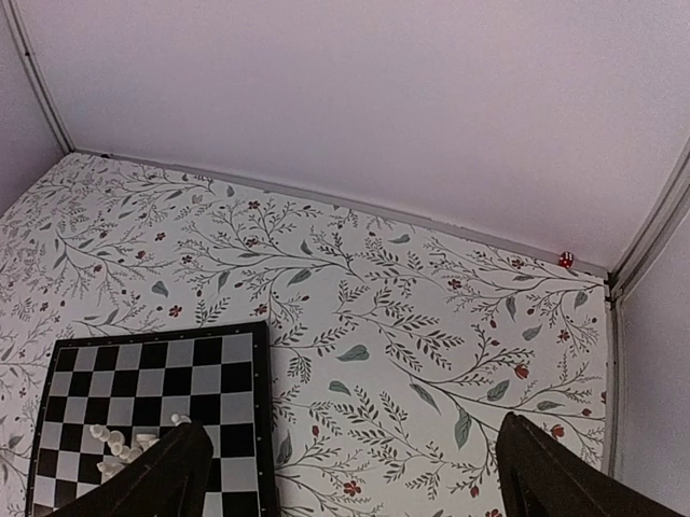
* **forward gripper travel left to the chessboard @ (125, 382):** 17.3 centimeters
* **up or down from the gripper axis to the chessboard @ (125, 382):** down
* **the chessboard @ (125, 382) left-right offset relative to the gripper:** left 23.2 centimeters
